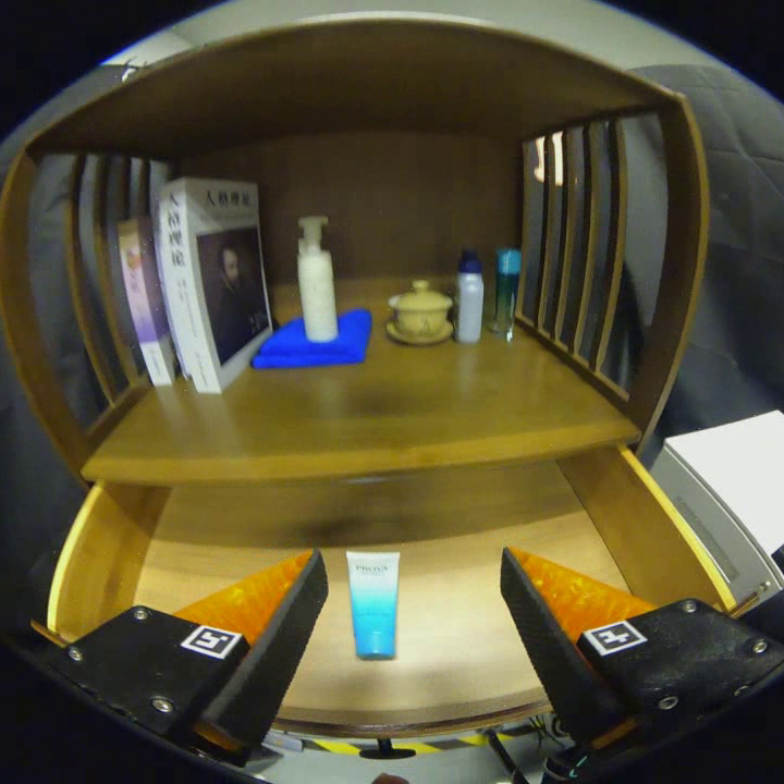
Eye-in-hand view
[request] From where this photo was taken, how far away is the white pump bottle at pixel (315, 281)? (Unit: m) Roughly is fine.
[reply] 0.39 meters
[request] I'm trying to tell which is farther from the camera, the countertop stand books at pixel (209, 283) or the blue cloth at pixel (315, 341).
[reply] the blue cloth
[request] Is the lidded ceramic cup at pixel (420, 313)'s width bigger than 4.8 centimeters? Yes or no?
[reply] yes
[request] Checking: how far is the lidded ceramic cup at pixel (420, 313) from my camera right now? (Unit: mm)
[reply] 413 millimeters
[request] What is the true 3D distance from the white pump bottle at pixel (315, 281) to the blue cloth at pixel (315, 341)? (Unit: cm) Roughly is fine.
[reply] 9 centimeters
